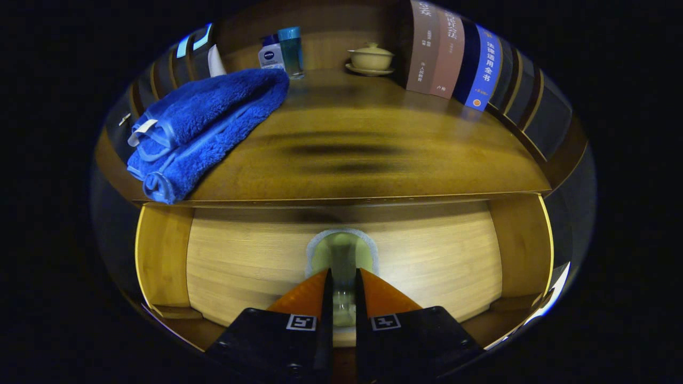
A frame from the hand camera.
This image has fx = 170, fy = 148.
what depth is the countertop at (373, 160) at Answer: 109 millimetres
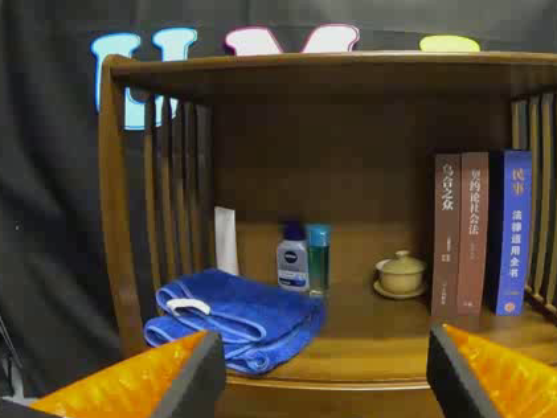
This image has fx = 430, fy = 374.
what depth is the countertop at (386, 335) at Answer: 535 millimetres
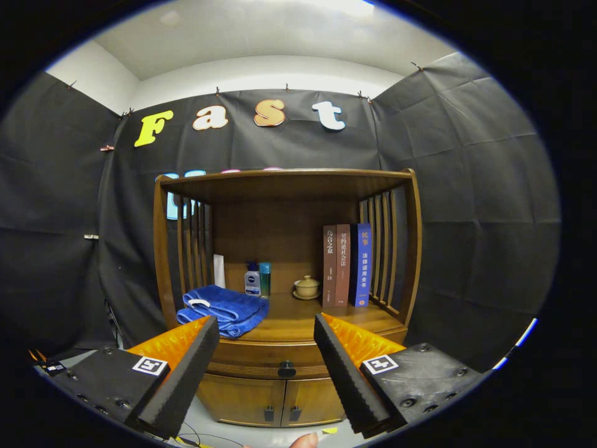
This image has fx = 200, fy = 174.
what depth is the desk at (301, 320) at Answer: 451 millimetres
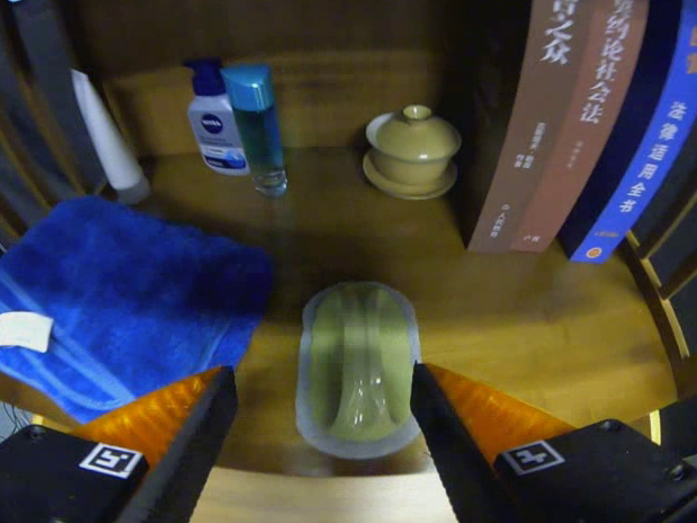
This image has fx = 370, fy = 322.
what depth is the spot at pixel (177, 432) at Answer: 91 millimetres
